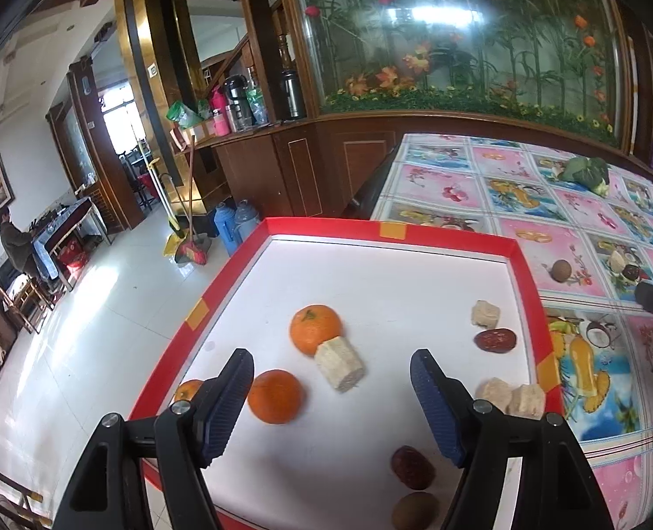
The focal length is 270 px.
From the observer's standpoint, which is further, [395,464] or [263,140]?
[263,140]

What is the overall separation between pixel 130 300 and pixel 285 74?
184.2cm

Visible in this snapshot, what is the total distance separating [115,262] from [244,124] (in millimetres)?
2020

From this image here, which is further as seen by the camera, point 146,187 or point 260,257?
point 146,187

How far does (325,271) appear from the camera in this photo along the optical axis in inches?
9.69

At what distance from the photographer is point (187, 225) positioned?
1981mm

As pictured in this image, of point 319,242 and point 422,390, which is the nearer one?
point 422,390

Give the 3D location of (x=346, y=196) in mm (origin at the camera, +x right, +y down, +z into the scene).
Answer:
(114, -401, 1554)

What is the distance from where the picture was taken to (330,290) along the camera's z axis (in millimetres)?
226

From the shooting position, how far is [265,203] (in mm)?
1596

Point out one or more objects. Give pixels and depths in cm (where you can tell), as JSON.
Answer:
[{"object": "white tray", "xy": [422, 273], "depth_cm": 22.8}, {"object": "pale cut block", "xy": [339, 363], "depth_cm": 14.6}, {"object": "brown kiwi", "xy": [414, 513]}]

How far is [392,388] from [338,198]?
1.505 metres

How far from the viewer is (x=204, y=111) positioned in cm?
153.8

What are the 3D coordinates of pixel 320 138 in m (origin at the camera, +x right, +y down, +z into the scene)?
(-0.036, -0.691, 1.359)

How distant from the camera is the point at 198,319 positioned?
0.639ft

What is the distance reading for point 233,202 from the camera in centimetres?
170.3

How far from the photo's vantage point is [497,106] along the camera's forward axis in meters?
0.955

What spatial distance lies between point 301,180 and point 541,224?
4.430 ft
